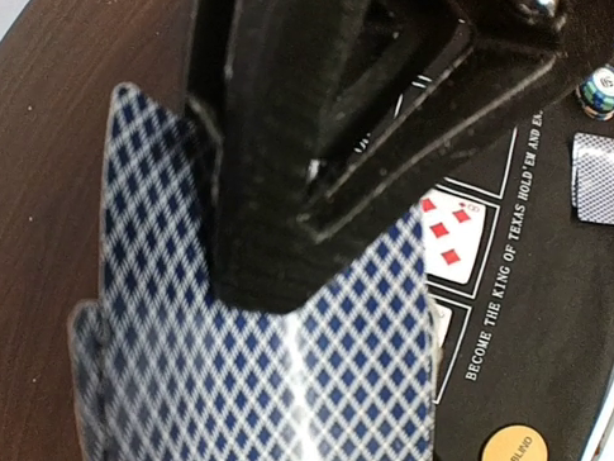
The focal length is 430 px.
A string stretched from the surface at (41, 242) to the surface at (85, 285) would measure seven centimetres.
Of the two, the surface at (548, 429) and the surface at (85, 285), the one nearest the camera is the surface at (548, 429).
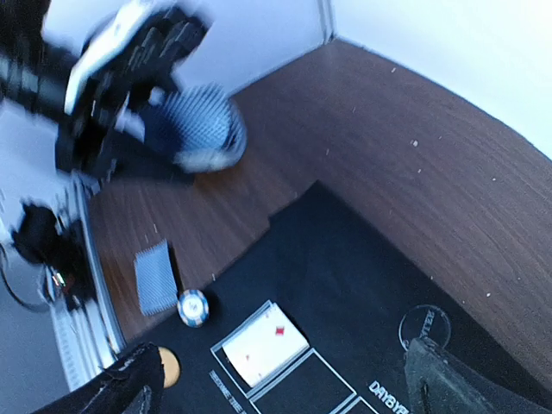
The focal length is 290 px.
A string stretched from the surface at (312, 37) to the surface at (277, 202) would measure fifty-one centimetres.
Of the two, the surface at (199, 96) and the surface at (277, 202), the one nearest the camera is the surface at (199, 96).
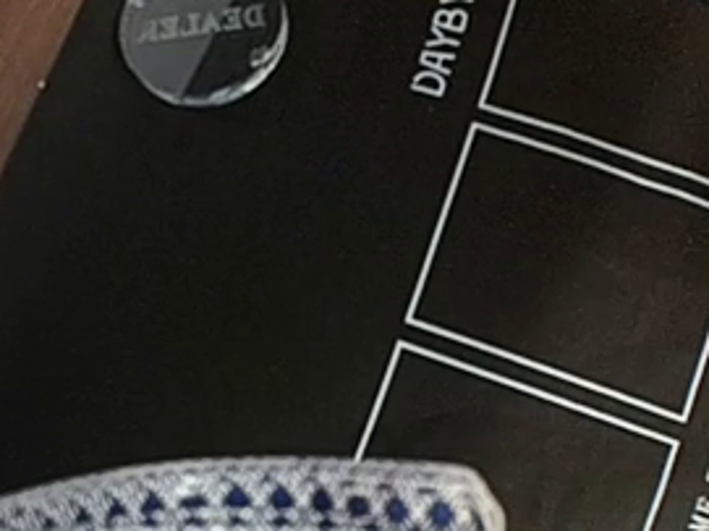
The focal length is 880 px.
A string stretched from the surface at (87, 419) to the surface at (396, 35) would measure seventeen centimetres.
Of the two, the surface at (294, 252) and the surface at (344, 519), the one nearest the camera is the surface at (344, 519).
